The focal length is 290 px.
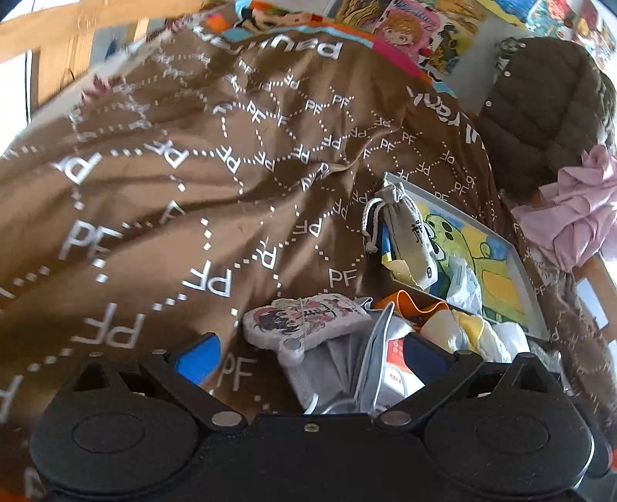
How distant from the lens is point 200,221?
0.18m

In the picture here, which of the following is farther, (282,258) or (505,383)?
(282,258)

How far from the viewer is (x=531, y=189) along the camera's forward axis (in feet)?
2.16

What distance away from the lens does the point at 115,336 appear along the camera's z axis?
0.379 feet

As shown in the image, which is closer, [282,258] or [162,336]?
[162,336]

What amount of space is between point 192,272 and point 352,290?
0.556 ft

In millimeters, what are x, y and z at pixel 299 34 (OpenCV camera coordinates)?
(-28, -526, 498)

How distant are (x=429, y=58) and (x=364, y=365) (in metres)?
1.15

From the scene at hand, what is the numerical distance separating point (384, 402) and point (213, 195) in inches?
8.38

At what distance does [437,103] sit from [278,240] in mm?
588

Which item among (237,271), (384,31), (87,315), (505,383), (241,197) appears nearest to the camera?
(505,383)

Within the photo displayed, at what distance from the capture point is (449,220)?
0.51 metres

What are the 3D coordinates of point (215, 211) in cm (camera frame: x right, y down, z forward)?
(-6.8, -3.9, 19.5)

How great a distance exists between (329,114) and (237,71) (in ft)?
0.57

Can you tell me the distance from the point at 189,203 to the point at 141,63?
339 mm

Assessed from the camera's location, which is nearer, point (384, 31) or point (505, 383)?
point (505, 383)

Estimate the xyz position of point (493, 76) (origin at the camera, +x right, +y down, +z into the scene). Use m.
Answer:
(0.763, -0.801, 0.838)

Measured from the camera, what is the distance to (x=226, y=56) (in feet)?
1.35

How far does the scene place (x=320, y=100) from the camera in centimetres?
44.5

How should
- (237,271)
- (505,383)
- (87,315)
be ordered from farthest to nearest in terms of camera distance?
(237,271)
(87,315)
(505,383)

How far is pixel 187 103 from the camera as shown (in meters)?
0.27

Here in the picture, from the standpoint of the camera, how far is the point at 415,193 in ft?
1.62

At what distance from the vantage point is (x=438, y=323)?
250mm
